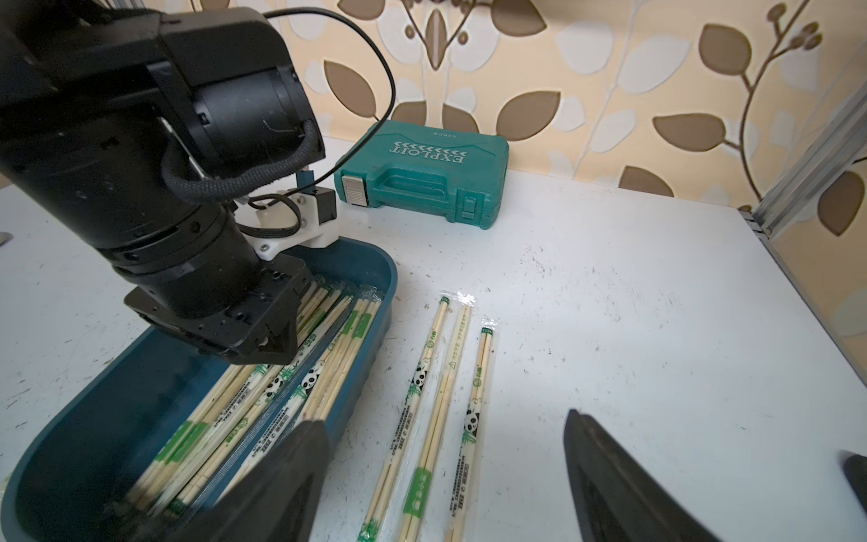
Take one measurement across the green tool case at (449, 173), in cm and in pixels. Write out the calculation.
Real span ≈ 23.1 cm
Edge pixels: (353, 156), (503, 184)
Apparent span = sqrt((503 - 353)^2 + (184 - 156)^2) = 153 px
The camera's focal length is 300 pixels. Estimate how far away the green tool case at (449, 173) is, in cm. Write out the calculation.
Distance = focal length * real span / apparent span = 300 * 23.1 / 153 = 45.3 cm
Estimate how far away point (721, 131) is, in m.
0.471
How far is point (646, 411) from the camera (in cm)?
27.4
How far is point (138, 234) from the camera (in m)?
0.143
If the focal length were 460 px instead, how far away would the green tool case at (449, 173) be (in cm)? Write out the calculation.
Distance = focal length * real span / apparent span = 460 * 23.1 / 153 = 69.5 cm
